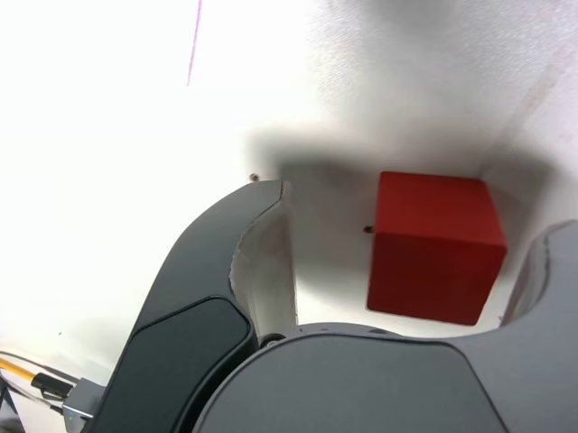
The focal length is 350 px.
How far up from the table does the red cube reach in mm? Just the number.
41

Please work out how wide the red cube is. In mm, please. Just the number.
39

